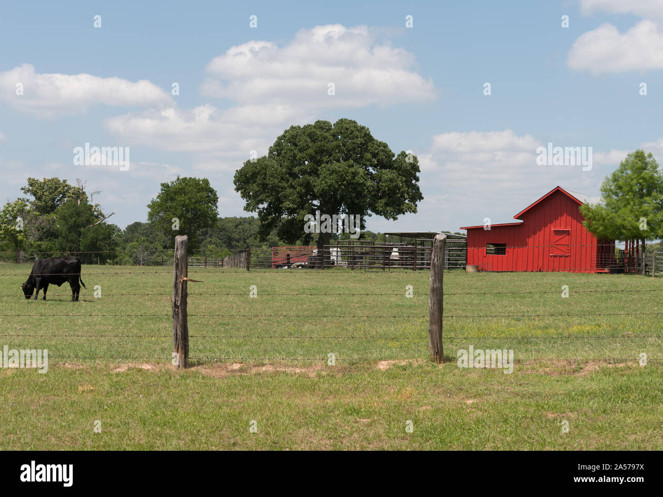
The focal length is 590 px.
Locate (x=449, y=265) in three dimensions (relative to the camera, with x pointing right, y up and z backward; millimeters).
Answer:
(9703, -1363, -48335)

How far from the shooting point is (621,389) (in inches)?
312

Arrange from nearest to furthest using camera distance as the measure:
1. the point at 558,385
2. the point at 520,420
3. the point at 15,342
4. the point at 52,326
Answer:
the point at 520,420 → the point at 558,385 → the point at 15,342 → the point at 52,326

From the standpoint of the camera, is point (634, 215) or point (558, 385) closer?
point (558, 385)

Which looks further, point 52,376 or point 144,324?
point 144,324

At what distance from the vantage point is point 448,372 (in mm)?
8975

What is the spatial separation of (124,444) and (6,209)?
72.2 metres

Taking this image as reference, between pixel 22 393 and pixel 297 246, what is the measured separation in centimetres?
4327

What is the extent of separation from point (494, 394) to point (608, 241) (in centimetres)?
3679

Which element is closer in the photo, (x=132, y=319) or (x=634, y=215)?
(x=132, y=319)

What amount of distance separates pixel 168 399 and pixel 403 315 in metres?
10.3

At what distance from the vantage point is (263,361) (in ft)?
31.9

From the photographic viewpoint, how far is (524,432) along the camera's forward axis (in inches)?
258

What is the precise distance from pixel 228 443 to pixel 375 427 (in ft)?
5.46

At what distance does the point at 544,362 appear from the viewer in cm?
943

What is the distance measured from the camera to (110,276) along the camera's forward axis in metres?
35.2

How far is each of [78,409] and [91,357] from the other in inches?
119

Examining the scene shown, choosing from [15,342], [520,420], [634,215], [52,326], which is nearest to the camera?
[520,420]

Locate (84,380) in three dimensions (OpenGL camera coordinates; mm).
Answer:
(-3651, -1958, -8706)

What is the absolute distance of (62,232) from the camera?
75968mm

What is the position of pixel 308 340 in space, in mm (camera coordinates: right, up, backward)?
(-488, -1951, -12430)

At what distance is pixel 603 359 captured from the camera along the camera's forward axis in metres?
9.46
